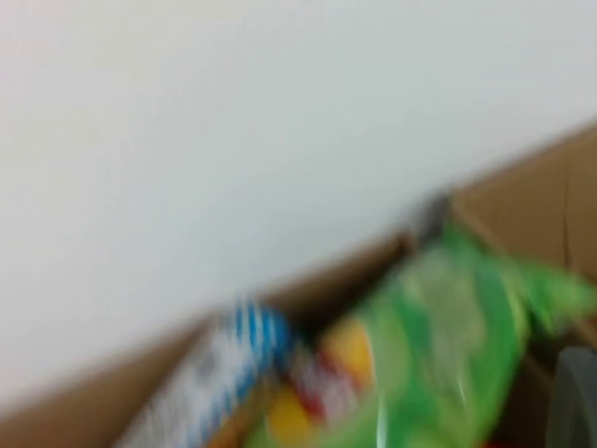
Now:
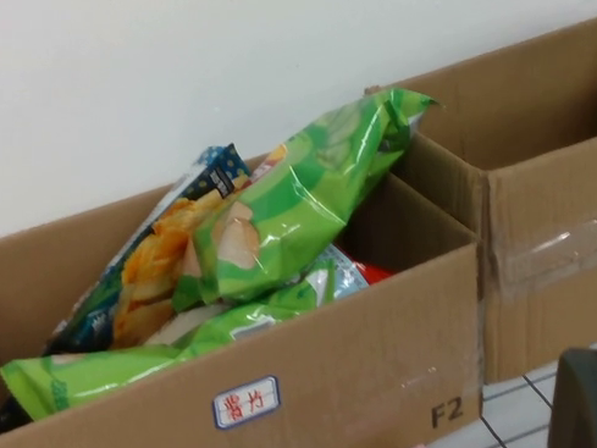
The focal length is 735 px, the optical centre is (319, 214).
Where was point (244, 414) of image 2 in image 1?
out of view
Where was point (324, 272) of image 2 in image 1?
out of view
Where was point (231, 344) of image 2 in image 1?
out of view
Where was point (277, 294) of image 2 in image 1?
out of view
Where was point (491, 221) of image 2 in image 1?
out of view
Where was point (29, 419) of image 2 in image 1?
out of view
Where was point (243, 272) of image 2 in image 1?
out of view
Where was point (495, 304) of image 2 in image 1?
out of view
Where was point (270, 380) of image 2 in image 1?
out of view
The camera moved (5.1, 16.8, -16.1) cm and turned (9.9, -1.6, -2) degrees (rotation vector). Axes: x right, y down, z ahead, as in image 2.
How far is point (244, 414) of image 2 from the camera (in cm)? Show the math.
In image 1: out of view, so can't triangulate
Depth by eye: about 41.6 cm
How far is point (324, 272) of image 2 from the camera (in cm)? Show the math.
In image 1: out of view, so can't triangulate
Depth by eye: about 46.9 cm
